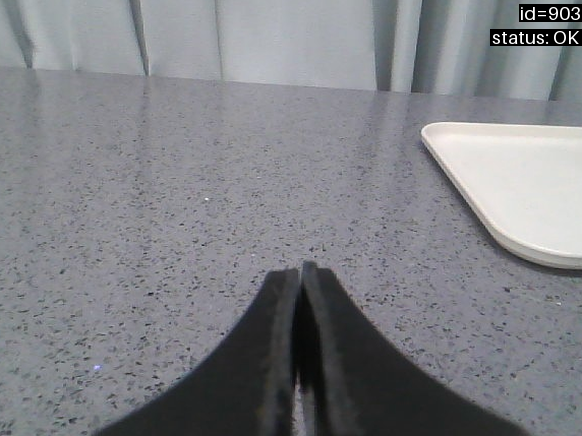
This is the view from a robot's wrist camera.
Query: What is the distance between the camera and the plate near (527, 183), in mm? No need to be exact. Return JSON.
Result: {"estimate_mm": 364}
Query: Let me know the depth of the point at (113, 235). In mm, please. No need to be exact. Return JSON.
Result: {"estimate_mm": 279}
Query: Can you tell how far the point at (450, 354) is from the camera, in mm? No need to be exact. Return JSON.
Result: {"estimate_mm": 211}
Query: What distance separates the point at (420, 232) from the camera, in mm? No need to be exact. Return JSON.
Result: {"estimate_mm": 297}
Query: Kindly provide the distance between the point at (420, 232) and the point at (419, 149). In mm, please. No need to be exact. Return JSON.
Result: {"estimate_mm": 141}
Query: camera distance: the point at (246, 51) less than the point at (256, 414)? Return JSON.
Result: {"estimate": false}
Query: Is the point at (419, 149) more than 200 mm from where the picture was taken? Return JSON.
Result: {"estimate": true}
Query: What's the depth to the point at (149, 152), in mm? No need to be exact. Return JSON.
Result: {"estimate_mm": 383}
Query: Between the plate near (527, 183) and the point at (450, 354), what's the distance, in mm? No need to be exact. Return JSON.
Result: {"estimate_mm": 204}
